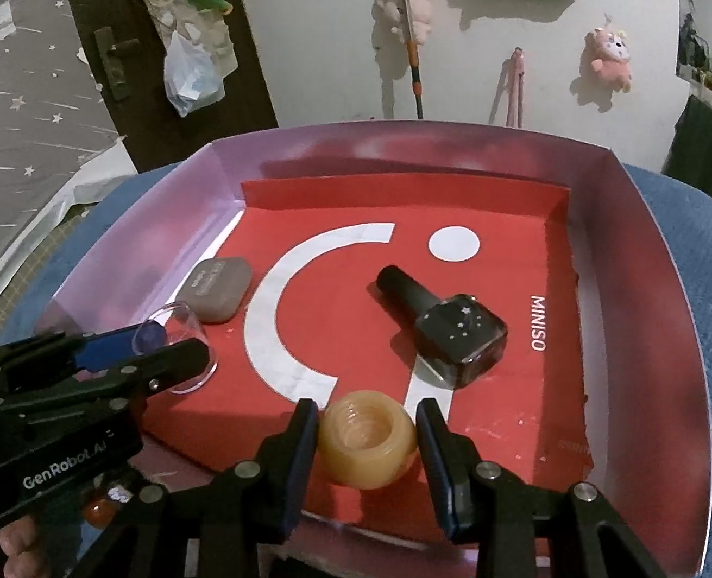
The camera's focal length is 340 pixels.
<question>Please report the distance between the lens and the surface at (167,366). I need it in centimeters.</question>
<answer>Its depth is about 12.8 cm.</answer>
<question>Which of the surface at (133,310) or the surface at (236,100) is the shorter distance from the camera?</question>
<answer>Going with the surface at (133,310).</answer>
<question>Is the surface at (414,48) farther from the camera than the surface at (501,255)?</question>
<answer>Yes.</answer>
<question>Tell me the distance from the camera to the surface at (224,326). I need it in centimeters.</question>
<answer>That's 19.6 cm.</answer>
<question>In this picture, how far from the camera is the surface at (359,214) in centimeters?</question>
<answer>24.5 cm or so.</answer>
